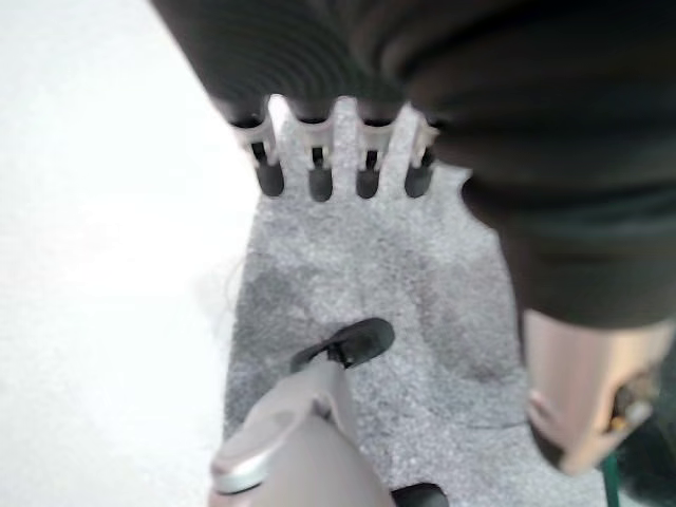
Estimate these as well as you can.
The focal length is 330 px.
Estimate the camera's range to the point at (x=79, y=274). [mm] About 584mm.
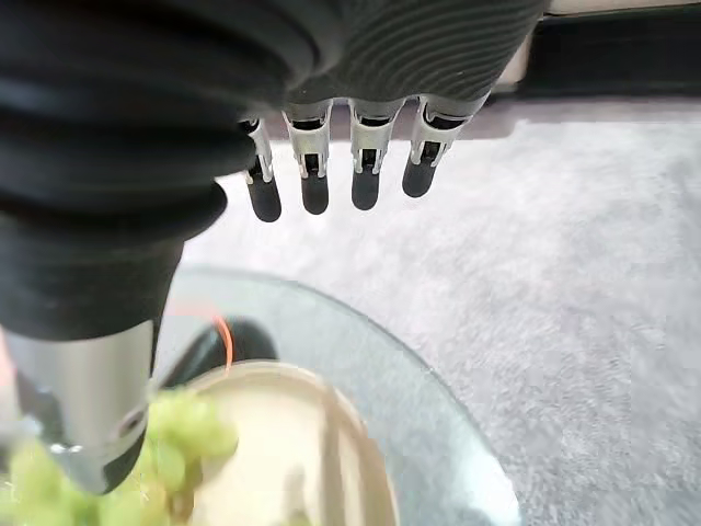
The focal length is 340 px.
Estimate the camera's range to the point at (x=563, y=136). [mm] About 910mm.
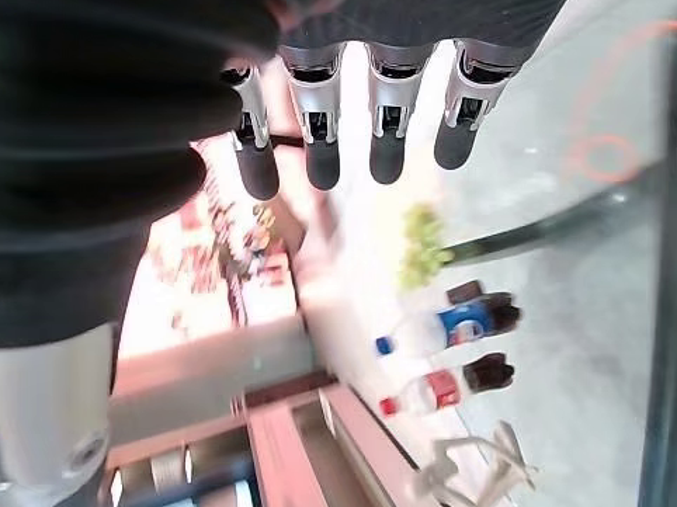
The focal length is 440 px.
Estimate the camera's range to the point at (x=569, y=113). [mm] About 538mm.
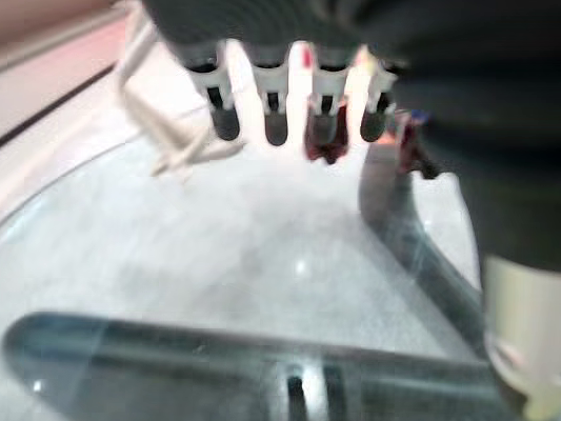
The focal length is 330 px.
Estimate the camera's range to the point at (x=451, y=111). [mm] About 65mm.
